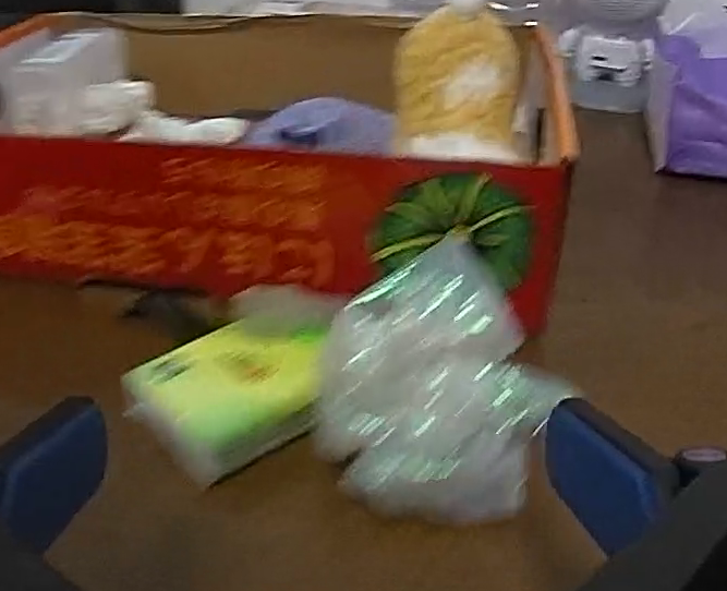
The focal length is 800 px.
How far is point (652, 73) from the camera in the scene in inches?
18.58

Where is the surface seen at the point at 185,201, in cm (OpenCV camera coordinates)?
(-6.7, -3.5, 29.8)

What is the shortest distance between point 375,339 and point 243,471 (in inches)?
2.45

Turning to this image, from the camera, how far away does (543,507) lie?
233mm

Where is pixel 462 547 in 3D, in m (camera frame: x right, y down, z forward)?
(0.028, 0.071, 0.221)

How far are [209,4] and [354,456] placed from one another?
0.524 metres

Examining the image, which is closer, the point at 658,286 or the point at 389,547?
the point at 389,547

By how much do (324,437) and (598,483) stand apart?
125 mm

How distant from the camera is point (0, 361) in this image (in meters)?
0.287

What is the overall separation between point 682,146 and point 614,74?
14.8cm

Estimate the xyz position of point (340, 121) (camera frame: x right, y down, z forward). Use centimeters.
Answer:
(-1.1, -8.4, 38.7)

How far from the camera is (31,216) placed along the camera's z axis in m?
0.315

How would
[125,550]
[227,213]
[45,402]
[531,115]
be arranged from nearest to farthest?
1. [125,550]
2. [45,402]
3. [227,213]
4. [531,115]

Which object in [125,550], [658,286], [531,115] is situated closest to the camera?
[125,550]

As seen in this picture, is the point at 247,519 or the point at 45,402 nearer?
the point at 247,519

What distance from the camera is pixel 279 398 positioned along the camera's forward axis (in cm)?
24.5

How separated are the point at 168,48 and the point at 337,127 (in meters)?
0.183

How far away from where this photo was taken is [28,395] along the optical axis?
10.69 inches

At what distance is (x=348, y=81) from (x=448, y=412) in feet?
1.077

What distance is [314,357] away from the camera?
0.855ft

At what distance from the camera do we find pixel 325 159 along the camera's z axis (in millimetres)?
281

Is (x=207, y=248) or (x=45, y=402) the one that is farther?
(x=207, y=248)

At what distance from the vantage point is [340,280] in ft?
1.009
